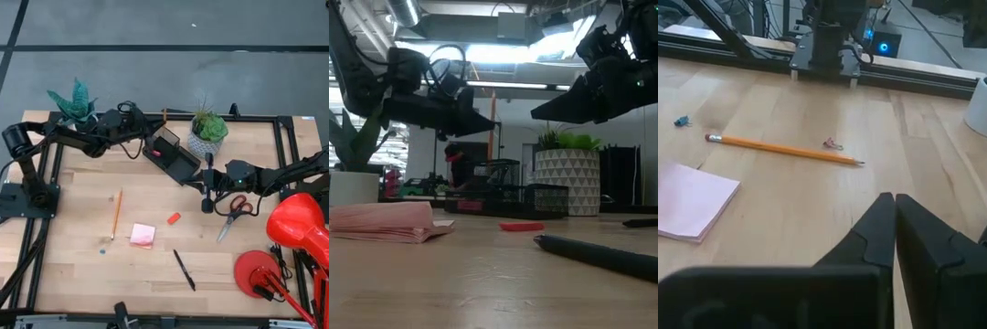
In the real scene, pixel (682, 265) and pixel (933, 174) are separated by 27.9 centimetres, point to point.
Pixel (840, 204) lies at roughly 30.7 centimetres from the camera.
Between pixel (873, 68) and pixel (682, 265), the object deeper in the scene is pixel (873, 68).
